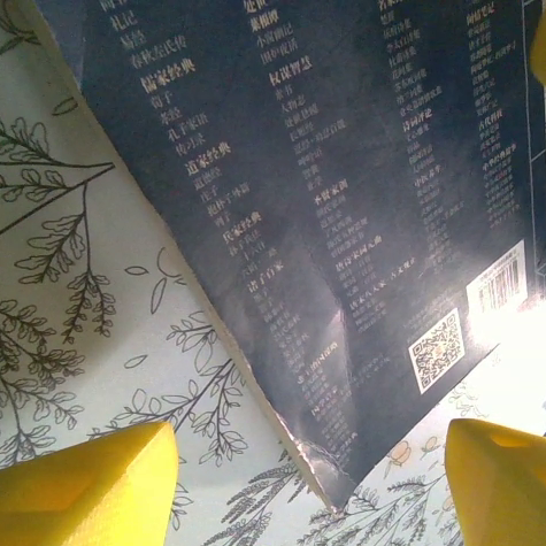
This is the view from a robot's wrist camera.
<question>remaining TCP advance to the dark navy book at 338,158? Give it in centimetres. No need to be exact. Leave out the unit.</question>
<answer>4</answer>
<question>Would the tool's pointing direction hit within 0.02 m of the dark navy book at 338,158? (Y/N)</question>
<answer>N</answer>
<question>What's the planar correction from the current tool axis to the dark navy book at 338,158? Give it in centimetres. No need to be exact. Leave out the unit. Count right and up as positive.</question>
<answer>1, 5</answer>
